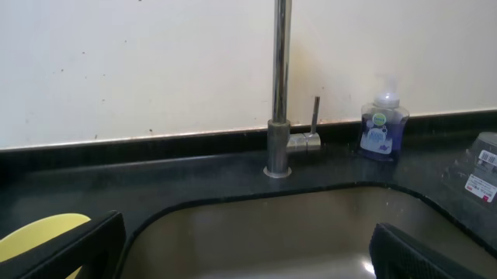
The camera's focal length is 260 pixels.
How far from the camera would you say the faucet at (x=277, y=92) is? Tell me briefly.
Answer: That's 37.1 cm.
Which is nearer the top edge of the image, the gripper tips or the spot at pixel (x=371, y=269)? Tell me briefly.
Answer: The gripper tips are nearer the top of the image than the spot at pixel (x=371, y=269).
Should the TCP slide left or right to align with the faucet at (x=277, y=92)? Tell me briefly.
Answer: Right, no doubt.
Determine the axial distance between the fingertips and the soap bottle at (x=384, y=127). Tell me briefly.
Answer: Close to 34.9 cm.
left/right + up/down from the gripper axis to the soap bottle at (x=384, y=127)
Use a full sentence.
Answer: The gripper should go 24.0 cm to the right and 11.7 cm down.
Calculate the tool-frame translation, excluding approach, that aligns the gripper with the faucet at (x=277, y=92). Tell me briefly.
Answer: Move 3.8 cm to the right and 3.6 cm down.
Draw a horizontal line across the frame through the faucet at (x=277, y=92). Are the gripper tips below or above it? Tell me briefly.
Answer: In the frame, the gripper tips are below the faucet at (x=277, y=92).
